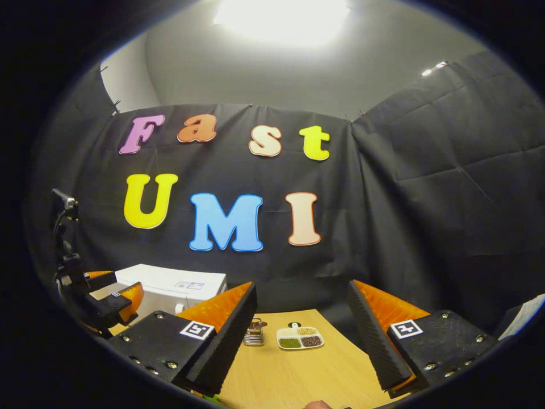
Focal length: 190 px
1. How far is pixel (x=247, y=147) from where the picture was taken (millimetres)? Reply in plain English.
Roughly 955 mm.
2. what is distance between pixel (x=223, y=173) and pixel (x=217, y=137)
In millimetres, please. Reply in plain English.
They're about 260 mm apart.
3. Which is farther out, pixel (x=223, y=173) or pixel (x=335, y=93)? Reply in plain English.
That would be pixel (x=335, y=93).
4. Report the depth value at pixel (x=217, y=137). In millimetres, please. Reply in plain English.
Close to 938 mm.
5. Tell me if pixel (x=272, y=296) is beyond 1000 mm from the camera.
Nope.
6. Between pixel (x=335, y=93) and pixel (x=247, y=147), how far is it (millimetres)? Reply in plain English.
It comes to 1067 mm.
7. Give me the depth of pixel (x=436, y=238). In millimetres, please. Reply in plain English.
Looks like 480 mm.
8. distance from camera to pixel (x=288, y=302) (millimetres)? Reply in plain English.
Around 779 mm.
